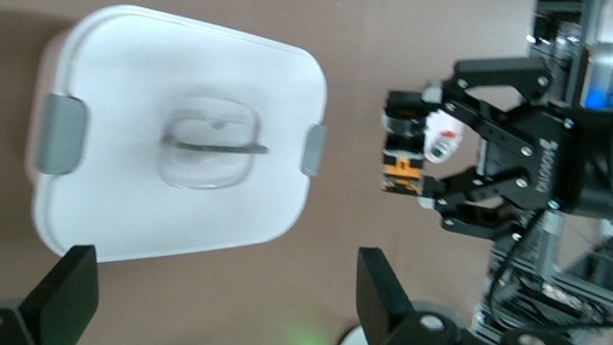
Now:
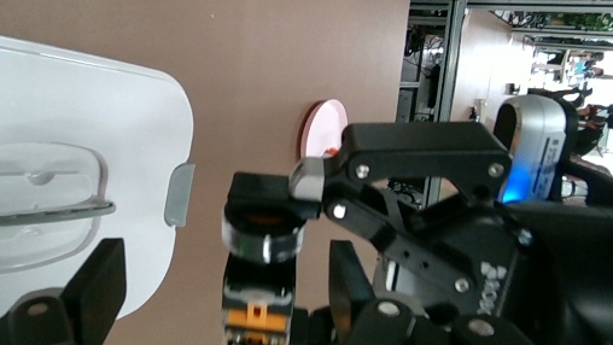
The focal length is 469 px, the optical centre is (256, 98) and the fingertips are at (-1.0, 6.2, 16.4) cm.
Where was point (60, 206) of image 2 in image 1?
[229, 145]
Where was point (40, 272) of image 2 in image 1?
[213, 193]
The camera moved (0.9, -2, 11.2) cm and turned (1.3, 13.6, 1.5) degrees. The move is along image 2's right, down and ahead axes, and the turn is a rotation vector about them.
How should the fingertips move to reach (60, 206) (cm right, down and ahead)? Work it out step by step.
Match in image 1: (229, 145)
Lens distortion: small
Corrected for the turn = (229, 145) rotated by (-1.3, -13.6, -1.5) degrees = (115, 160)
Parallax in x = 115 - 60 = 55 px
Pixels from centre = 115 - 256 = -141 px
Depth = (focal length × move right - pixels from centre × move ahead) / parallax = (469 × 0.9 - (-141) × 11.2) / 55 = (422.1 - (-1579.2)) / 55 = 2001.3 / 55 = 36.4 cm
Right of the camera = (x - centre x) × depth / focal length = (60 - 256) × 36.4 / 469 = -15.2 cm
Down from the camera = (y - centre y) × depth / focal length = (206 - 98) × 36.4 / 469 = 8.4 cm
From the fingertips = (right, down, depth) - fingertips = (-15.2, 8.4, 36.4) - (-1.0, 6.2, 16.4) = (-14.2, 2.2, 20.0) cm
Between the fingers? no
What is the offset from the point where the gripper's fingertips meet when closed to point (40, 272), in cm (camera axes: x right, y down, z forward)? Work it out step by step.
Match in image 1: (213, 193)
Lens distortion: small
Corrected for the turn = (213, 193) rotated by (-1.3, -13.6, -1.5) degrees = (98, 212)
Parallax in y = 212 - 272 = -60 px
Pixels from centre = 212 - 98 = 114 px
Depth = (focal length × move down - pixels from centre × move ahead) / parallax = (469 × (-2) - 114 × 11.2) / (-60) = (-938 - 1276.8) / (-60) = -2214.8 / (-60) = 36.9 cm
Right of the camera ≈ -17.2 cm
Down from the camera ≈ 13.9 cm
From the fingertips = (right, down, depth) - fingertips = (-17.2, 13.9, 36.9) - (-1.0, 6.2, 16.4) = (-16.2, 7.7, 20.5) cm
Between the fingers? no
